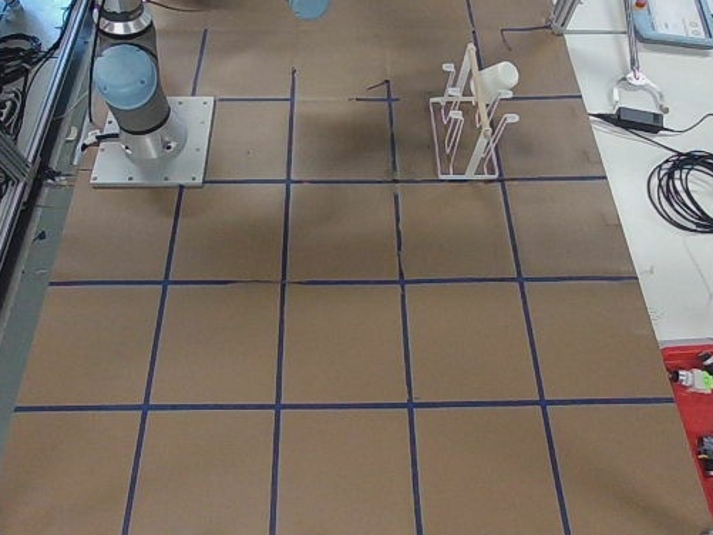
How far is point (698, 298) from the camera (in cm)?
111.5
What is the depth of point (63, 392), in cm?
95.7
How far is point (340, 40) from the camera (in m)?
1.396
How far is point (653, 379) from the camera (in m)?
0.960
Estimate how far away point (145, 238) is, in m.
1.116
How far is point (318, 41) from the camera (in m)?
1.396
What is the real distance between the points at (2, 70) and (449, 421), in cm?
224.7
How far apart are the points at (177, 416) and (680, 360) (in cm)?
97.1
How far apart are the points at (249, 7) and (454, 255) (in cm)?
89.9
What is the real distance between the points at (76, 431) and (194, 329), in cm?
26.0
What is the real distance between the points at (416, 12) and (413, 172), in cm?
52.9
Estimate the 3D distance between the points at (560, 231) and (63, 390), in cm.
102.3
